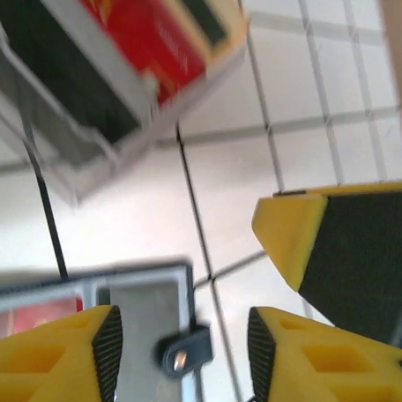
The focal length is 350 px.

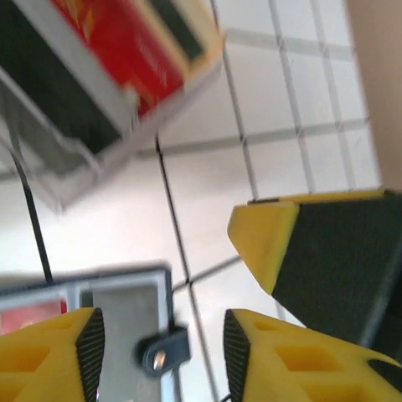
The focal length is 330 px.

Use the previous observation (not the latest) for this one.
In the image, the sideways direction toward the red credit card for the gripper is left.
